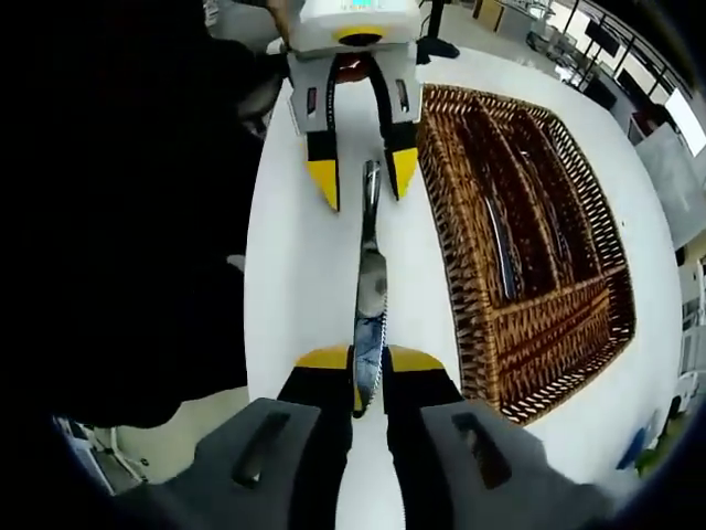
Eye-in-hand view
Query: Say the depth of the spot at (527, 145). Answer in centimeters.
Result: 24.2 centimeters, roughly.
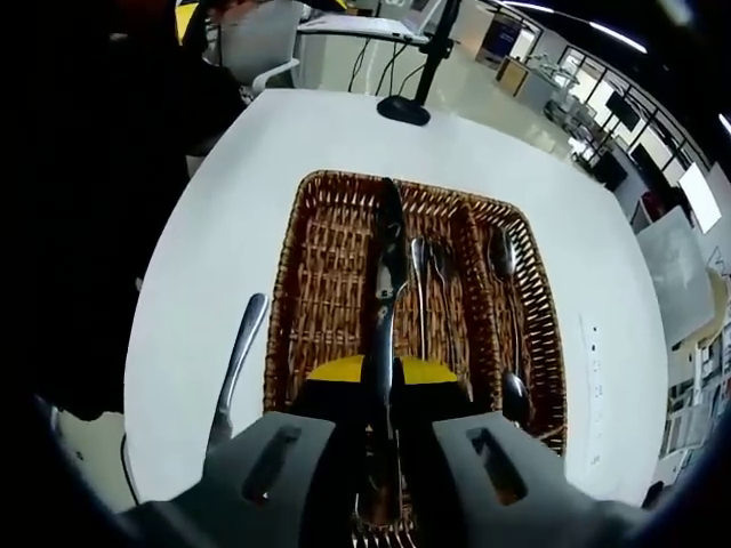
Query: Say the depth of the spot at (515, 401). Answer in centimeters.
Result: 16.5 centimeters, roughly.
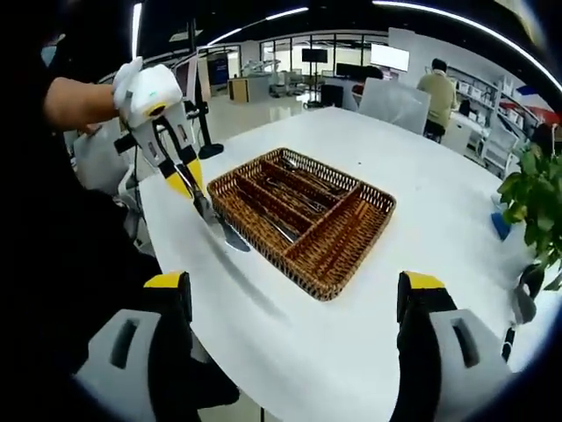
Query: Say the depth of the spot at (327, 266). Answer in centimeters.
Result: 29.3 centimeters, roughly.
